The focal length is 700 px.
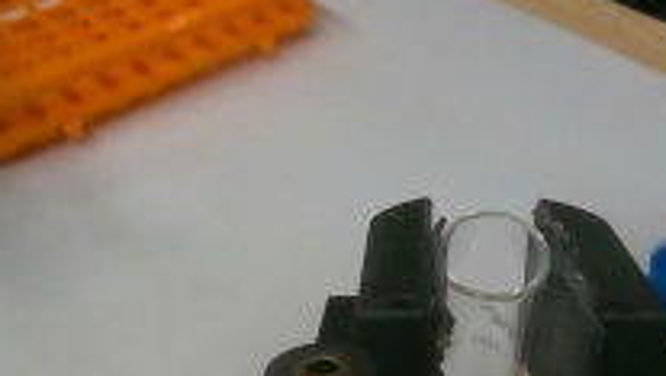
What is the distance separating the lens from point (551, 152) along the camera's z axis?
39.3 centimetres

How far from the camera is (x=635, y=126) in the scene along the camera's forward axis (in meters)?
0.403

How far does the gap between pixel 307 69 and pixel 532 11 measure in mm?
204

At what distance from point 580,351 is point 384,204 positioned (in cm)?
29.7

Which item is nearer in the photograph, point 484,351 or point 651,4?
point 484,351

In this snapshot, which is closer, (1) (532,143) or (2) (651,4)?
(1) (532,143)

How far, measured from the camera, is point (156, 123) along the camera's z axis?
1.461 ft

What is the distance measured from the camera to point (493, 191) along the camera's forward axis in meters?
0.372

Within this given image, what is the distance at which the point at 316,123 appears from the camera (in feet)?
1.415

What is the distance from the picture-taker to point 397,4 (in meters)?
0.538

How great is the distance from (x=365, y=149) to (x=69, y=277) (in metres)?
0.170

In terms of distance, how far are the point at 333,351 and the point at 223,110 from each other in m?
0.388

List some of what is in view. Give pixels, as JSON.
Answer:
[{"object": "uncapped clear tube", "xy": [484, 322]}]

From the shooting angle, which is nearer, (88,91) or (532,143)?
(532,143)

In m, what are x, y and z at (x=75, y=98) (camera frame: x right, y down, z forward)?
(-0.149, -0.052, 0.434)

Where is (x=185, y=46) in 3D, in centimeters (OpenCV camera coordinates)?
(-9.2, -9.0, 46.5)

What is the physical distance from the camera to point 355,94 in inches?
17.78

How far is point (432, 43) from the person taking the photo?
49.2cm
